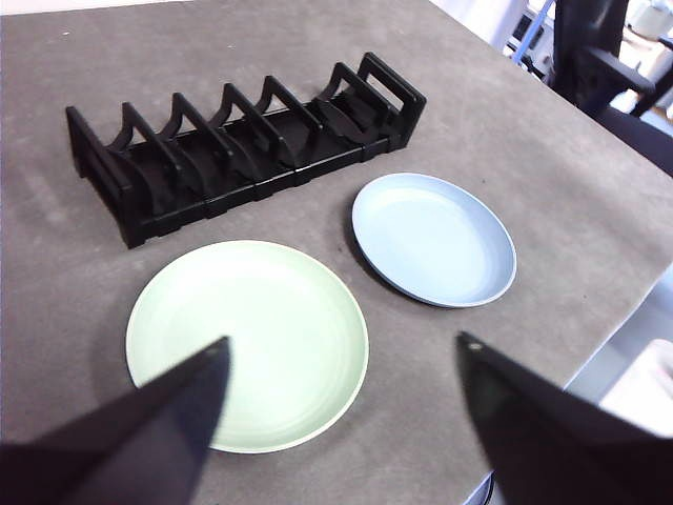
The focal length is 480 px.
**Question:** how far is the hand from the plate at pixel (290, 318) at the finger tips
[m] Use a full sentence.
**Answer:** The straight-line distance between the gripper tips and the plate at pixel (290, 318) is 0.33 meters.

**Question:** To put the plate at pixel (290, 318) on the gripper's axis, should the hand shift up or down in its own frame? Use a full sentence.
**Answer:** For pointing at the plate at pixel (290, 318), the required vertical shift in the end effector's frame is down.

